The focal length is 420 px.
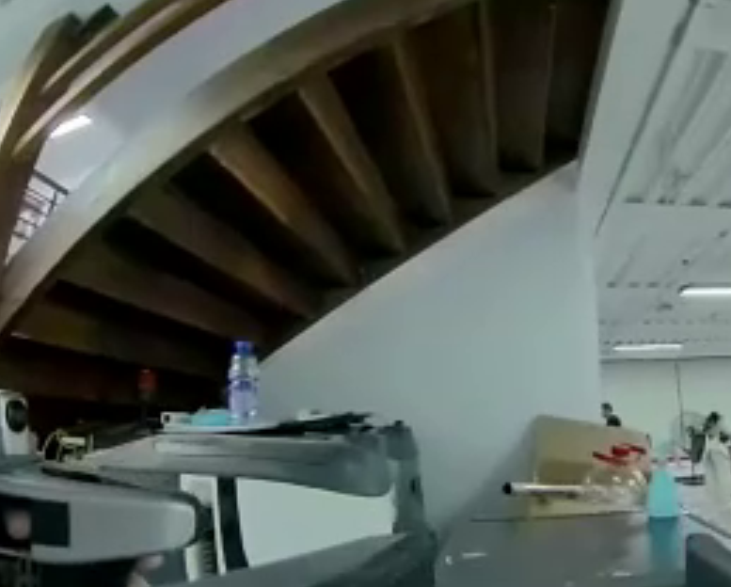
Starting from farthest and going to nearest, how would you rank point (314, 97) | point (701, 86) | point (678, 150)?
point (678, 150)
point (701, 86)
point (314, 97)

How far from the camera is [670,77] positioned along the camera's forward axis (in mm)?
1241

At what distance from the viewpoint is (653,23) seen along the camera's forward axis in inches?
42.60

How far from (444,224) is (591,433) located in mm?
1272

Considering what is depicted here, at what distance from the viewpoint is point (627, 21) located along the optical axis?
1109 mm

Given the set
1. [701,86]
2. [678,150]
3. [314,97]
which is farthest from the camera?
[678,150]

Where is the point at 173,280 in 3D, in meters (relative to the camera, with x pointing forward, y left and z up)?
(1.691, 0.716, 0.052)

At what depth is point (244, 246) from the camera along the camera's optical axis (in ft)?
5.707

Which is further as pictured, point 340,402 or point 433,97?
point 340,402

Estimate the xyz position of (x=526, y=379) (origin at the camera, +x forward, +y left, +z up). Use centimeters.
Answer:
(196.8, -76.5, -42.5)

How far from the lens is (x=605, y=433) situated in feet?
5.618

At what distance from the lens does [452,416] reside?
1.991m

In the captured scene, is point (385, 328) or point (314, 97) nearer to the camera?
point (314, 97)

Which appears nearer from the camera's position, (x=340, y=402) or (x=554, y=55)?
(x=554, y=55)

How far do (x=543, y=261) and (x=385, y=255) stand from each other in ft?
2.681

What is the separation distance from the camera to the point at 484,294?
2.103 m

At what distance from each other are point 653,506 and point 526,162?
1.741 metres

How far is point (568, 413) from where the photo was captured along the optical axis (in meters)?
1.905

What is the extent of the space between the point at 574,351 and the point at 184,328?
1881 millimetres

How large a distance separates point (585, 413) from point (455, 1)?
186.7 centimetres

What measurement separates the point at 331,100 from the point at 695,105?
1.728 meters

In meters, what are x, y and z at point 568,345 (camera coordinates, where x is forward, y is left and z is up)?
(1.989, -1.010, -0.262)

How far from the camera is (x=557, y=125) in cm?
194.8
